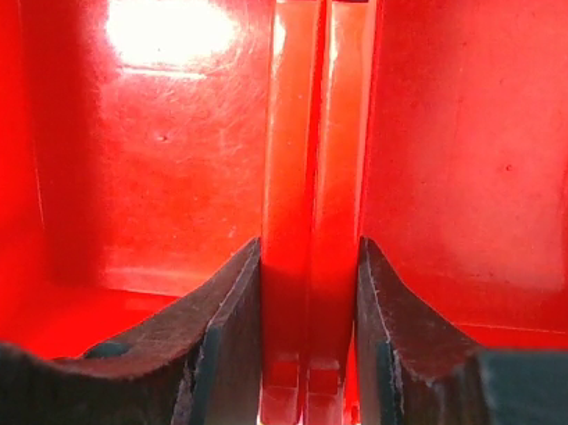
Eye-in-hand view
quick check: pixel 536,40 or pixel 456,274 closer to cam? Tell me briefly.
The nearer one is pixel 536,40.

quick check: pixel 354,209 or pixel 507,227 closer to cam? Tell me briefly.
The nearer one is pixel 354,209.

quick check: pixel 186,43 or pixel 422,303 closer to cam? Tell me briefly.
The nearer one is pixel 422,303.

